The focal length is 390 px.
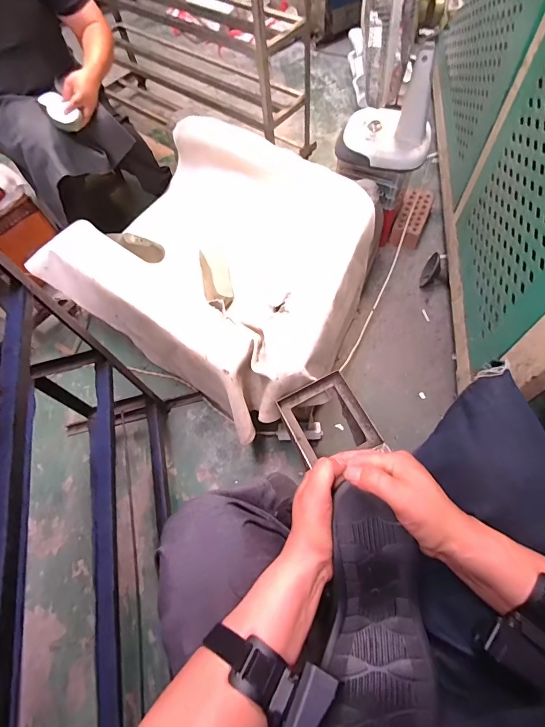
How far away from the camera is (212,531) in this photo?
0.39m

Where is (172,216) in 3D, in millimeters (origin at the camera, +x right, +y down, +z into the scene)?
(-359, -534, 1375)

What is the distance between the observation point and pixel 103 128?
3.976 ft

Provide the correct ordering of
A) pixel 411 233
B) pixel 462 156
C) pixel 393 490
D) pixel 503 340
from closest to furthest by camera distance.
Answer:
pixel 393 490
pixel 503 340
pixel 462 156
pixel 411 233

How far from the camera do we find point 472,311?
1051mm

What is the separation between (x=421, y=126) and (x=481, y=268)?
48.8 centimetres

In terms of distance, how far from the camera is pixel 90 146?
4.086 ft

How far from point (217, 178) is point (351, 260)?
0.61 m

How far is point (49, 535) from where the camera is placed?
1.15 m

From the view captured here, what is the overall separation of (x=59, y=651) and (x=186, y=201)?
1.38 meters

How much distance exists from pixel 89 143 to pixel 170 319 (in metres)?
0.71

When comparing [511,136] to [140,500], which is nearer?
[511,136]

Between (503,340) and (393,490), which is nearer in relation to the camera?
(393,490)

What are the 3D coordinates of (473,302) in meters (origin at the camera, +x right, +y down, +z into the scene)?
(0.557, -0.172, 1.046)

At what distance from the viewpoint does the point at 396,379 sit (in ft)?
4.22

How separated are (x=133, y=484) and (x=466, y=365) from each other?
40.68 inches

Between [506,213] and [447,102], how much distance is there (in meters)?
0.85

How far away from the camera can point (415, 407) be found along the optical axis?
1.24 metres

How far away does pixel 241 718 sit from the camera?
31.1 cm

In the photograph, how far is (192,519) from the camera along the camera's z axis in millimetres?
399

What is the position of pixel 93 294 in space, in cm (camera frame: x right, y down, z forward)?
(-53.9, -21.2, 117.3)

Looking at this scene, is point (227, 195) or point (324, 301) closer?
point (324, 301)

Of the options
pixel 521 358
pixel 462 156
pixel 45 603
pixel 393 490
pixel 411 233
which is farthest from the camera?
pixel 411 233
